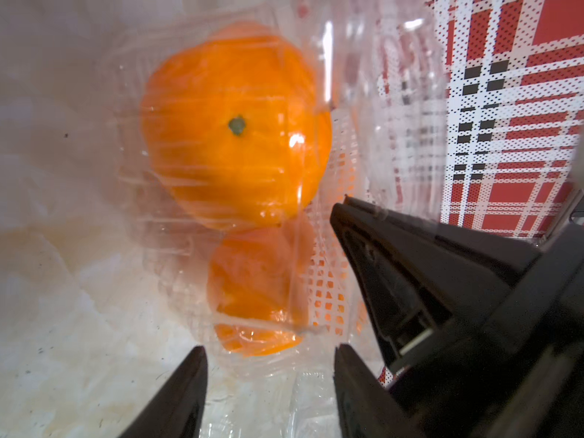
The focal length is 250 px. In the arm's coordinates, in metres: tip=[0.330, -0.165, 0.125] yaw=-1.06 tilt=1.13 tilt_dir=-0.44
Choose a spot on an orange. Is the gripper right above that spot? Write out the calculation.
Orange: at (238, 135)
Going straight down, the gripper lands at: (113, 316)
Error right in the image ~ -0.010 m (as if seen from straight overhead; perspective puts the point's pixel right of the landing spot)
Error up in the image ~ 0.081 m
Image right, in the arm's axes = (cos(yaw), sin(yaw)) = (cos(-1.06), sin(-1.06)) = (0.489, -0.872)
Image up, in the arm's axes = (-sin(yaw), cos(yaw)) = (0.872, 0.489)
Move = error right * image right + error up * image up = -0.010 * (0.489, -0.872) + 0.081 * (0.872, 0.489) = (0.066, 0.048) m
Goal = tip + move = (0.330, -0.165) + (0.066, 0.048) = (0.396, -0.117) m
Length of the move = sqrt(0.066**2 + 0.048**2) = 0.082 m
Lined up (within 0.02 m)? 0.082 >= 0.02, so no
